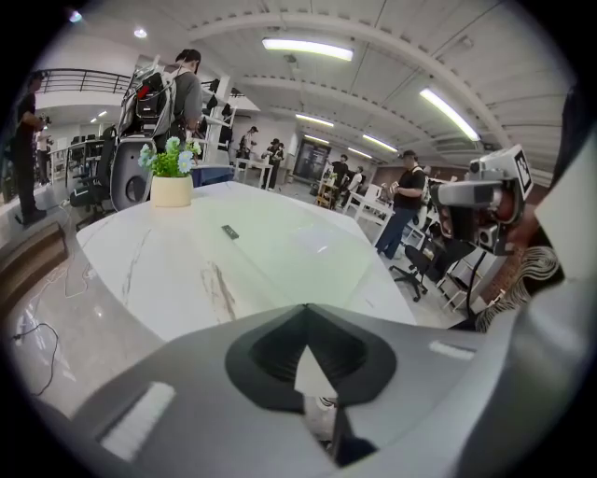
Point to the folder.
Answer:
(312, 240)

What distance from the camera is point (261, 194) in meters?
0.626

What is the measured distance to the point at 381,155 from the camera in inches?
179.42

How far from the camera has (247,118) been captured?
422.3 centimetres

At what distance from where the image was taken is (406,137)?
9.625ft

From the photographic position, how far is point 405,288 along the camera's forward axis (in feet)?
5.381

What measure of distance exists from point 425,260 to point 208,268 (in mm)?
2218

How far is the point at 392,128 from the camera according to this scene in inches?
112.25

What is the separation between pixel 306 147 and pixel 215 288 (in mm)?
6043

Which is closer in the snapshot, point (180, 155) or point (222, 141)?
point (180, 155)

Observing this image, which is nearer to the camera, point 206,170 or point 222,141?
point 206,170

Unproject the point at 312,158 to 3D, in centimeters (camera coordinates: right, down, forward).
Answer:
(40.7, -311.6, 513.4)

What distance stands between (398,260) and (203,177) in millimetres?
3366

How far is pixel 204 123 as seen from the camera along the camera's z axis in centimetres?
166.5

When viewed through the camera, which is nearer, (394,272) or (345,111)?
(394,272)

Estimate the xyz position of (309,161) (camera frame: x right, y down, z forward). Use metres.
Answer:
(0.298, -2.990, 5.215)

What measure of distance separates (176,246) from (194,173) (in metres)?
1.699

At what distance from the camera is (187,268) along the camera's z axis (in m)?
0.172
